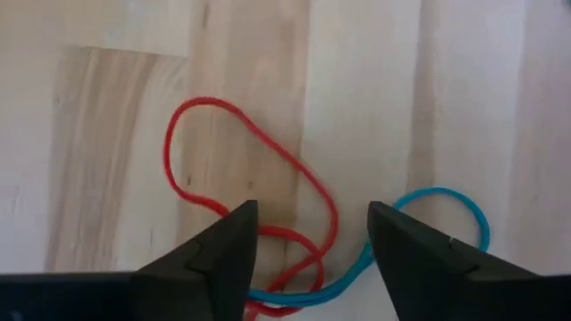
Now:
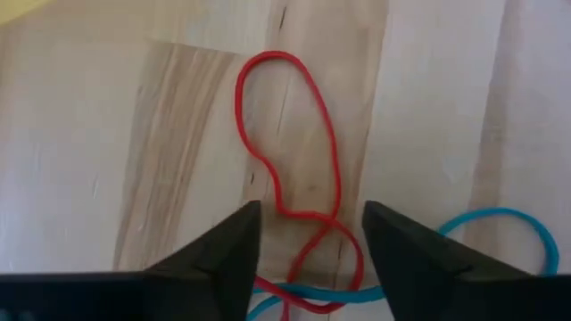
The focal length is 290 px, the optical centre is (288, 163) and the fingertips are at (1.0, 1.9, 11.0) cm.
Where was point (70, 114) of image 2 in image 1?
out of view
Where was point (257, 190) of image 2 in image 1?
[195, 191]
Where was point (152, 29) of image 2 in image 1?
[64, 34]
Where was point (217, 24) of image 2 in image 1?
[136, 25]
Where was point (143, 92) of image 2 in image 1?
[61, 101]
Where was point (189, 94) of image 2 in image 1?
[113, 100]
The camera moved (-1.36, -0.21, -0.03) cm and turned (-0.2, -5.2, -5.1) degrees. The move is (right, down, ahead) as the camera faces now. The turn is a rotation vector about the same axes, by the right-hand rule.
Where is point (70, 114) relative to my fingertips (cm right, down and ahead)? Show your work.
Same point in image 1: out of view, so can't triangulate
Estimated depth ~ 10.5 cm
Right of the camera = (x - centre x) * depth / focal length = (70 - 288) * 10.5 / 290 = -7.9 cm
Down from the camera = (y - centre y) * depth / focal length = (114 - 163) * 10.5 / 290 = -1.8 cm
From the fingertips = (right, down, depth) - fingertips = (-7.9, -1.8, 10.5) - (1.0, 1.9, 11.0) = (-8.9, -3.7, -0.5) cm
Between the fingers? no
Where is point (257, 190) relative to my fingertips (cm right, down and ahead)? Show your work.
Same point in image 1: (195, 191)
Lens distortion: small
With the camera's turn undone = (195, 191) rotated by (0.2, 5.2, 5.1) degrees = (221, 182)
Parallax in x = 221 - 257 = -36 px
Pixels from centre = 221 - 288 = -67 px
Depth = (focal length * move right - pixels from centre * move ahead) / parallax = (290 * (-1.36) - (-67) * (-0.03)) / (-36) = (-394.4 - 2.01) / (-36) = -396.41 / (-36) = 11.0 cm
Right of the camera = (x - centre x) * depth / focal length = (257 - 288) * 11.0 / 290 = -1.2 cm
Down from the camera = (y - centre y) * depth / focal length = (190 - 163) * 11.0 / 290 = 1.0 cm
From the fingertips = (right, down, depth) - fingertips = (-1.2, 1.0, 11.0) - (1.0, 1.9, 11.0) = (-2.2, -0.9, 0.0) cm
Between the fingers? maybe
